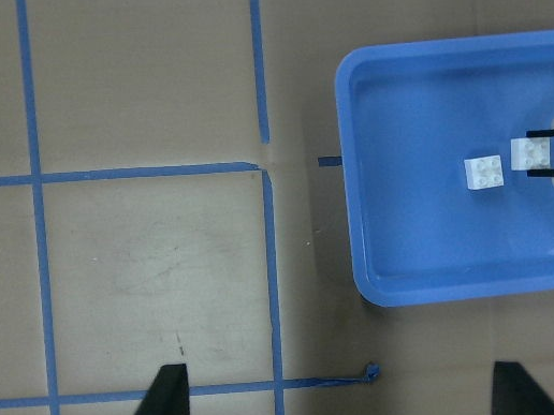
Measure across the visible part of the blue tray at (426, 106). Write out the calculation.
Actual size ≈ 26.7 cm
Edges: (478, 38), (503, 294)
Apparent size = √((503 − 478)² + (294 − 38)²) = 257 px
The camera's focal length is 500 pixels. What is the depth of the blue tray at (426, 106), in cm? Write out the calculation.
Depth = focal length × actual size / apparent size = 500 × 26.7 / 257 = 51.9 cm
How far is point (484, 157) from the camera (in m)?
0.545
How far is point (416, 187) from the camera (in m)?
0.543
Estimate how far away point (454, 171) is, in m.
0.545
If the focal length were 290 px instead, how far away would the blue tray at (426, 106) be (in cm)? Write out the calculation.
Depth = focal length × actual size / apparent size = 290 × 26.7 / 257 = 30.1 cm
